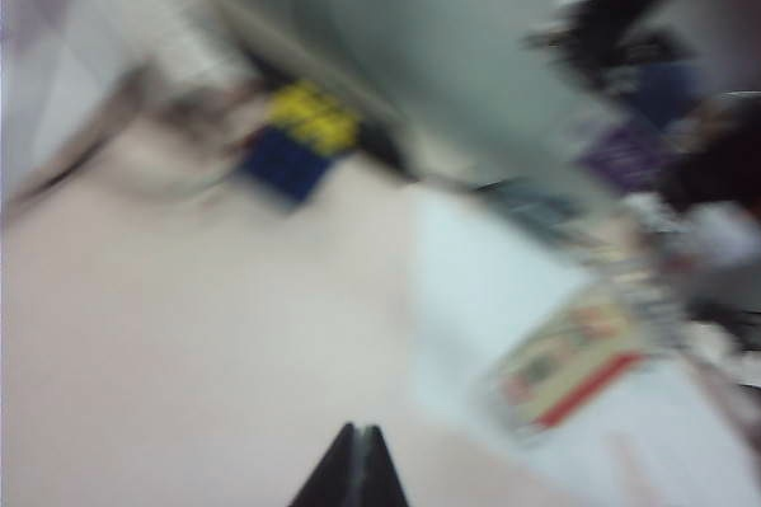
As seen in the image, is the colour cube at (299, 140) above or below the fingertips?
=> The colour cube at (299, 140) appears above the fingertips in the image.
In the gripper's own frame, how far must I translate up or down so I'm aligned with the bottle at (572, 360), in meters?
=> The up/down offset of the bottle at (572, 360) from the tool axis, in the gripper frame, is 0.188 metres down.
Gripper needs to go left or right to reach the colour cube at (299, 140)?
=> Looks like left.
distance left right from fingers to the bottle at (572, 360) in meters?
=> Just about 0.106 metres to the right.
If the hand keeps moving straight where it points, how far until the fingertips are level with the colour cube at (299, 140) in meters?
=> About 0.307 metres along the axis.
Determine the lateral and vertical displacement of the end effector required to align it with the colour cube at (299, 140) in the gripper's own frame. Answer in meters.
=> Go 0.076 metres to the left and 0.077 metres down.
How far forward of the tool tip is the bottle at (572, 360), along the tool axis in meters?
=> 0.212 metres from the fingertips.
